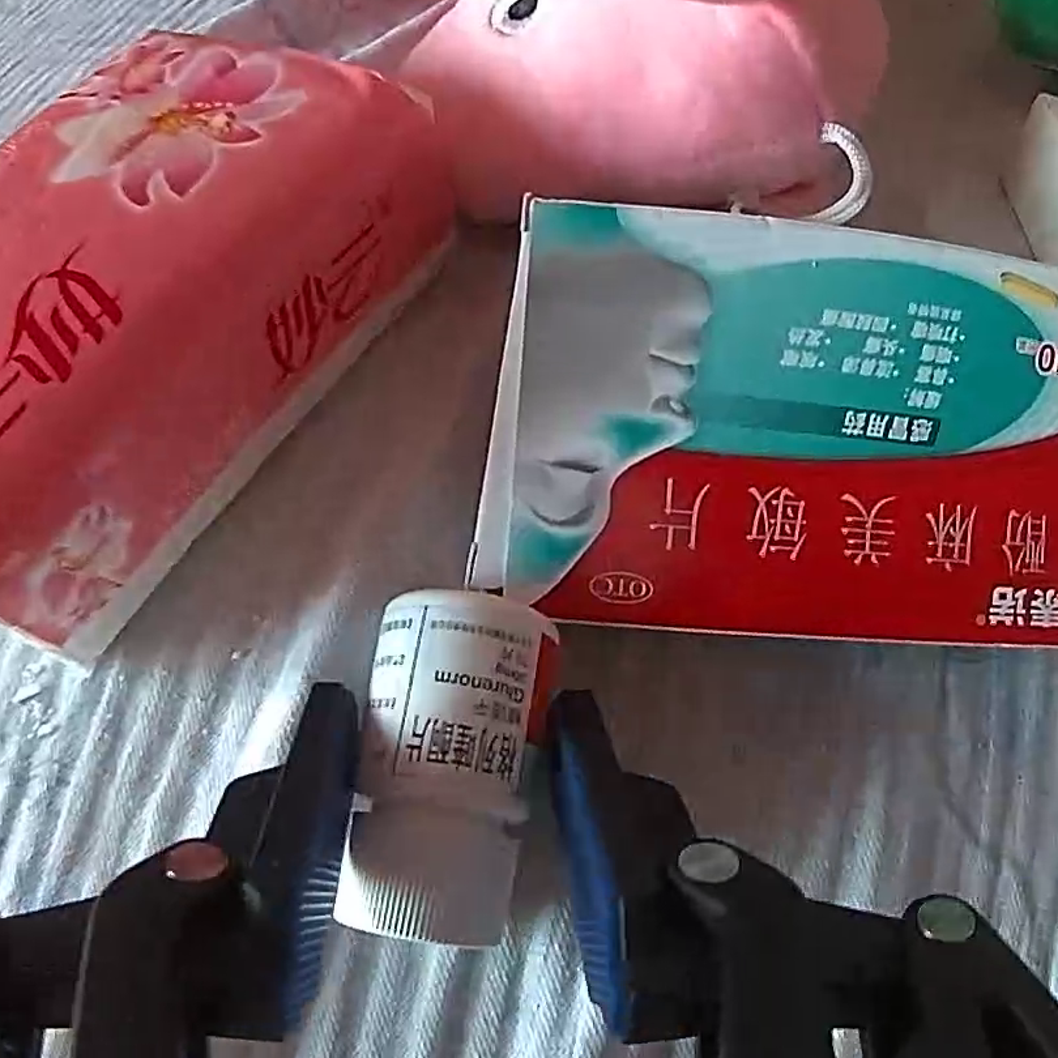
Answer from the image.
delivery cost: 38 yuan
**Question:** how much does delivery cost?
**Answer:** 38 yuan

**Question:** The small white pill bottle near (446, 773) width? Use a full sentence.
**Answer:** The true width of the small white pill bottle near (446, 773) is 0.9 inches.

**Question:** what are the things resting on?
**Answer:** they're on a pale, grayish surface with streaky lines.

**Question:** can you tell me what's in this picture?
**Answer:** a gripper is positioned around a small white pill bottle, with a red and teal medicine box, a pinkish-red tissue pack and a pink plush-looking item nearby.

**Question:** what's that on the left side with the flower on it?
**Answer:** a pinkish-red pack of tissues

